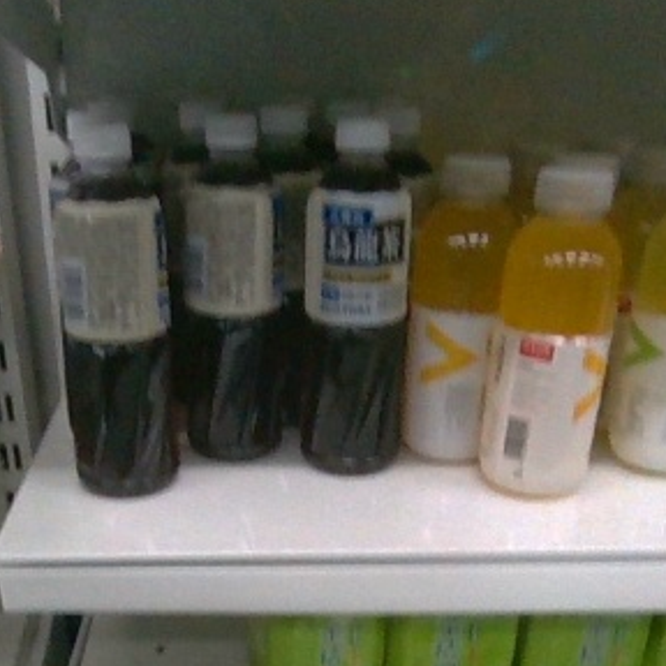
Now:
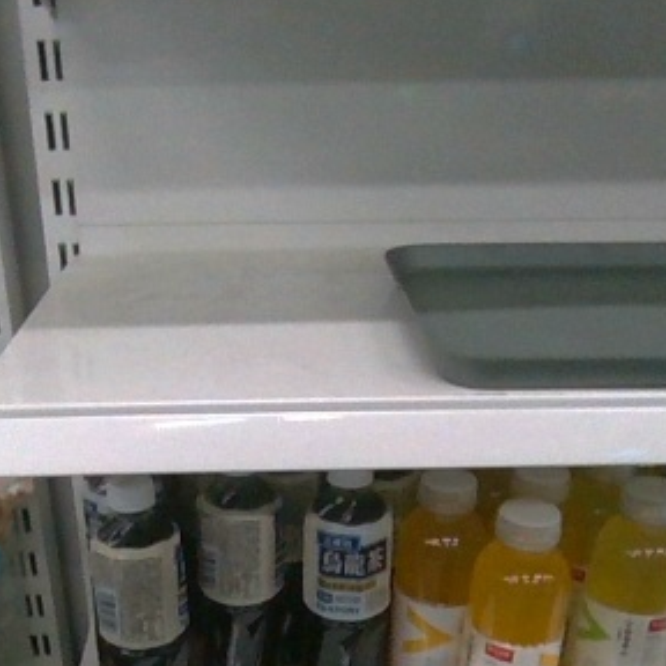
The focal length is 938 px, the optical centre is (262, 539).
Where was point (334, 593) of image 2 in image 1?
[341, 286]
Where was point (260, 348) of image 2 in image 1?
out of view
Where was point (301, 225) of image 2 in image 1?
out of view
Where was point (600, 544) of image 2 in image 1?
[652, 241]
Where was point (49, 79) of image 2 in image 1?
out of view
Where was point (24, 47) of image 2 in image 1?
out of view
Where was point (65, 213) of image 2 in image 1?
out of view
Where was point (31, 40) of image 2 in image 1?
out of view
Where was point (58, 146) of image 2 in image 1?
out of view
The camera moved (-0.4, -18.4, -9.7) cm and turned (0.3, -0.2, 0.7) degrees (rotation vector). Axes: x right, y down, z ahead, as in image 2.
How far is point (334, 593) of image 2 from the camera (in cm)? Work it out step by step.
In image 1: (341, 286)
Lens distortion: small
With the camera's turn undone = (341, 286) rotated by (-0.3, 0.2, -0.7) degrees = (341, 290)
Parallax in y = 290 − 593 = -303 px
Pixels from centre = 290 − 539 = -249 px
Depth = (focal length × move down − pixels from centre × move ahead) ÷ parallax = (938 × (-18.4) − (-249) × (-9.7)) ÷ (-303) = (-17259.2 − 2415.3) ÷ (-303) = -19674.5 ÷ (-303) = 64.9 cm
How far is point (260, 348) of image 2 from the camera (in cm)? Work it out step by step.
In image 1: out of view, so can't triangulate
Estimated depth ≈ 55.4 cm
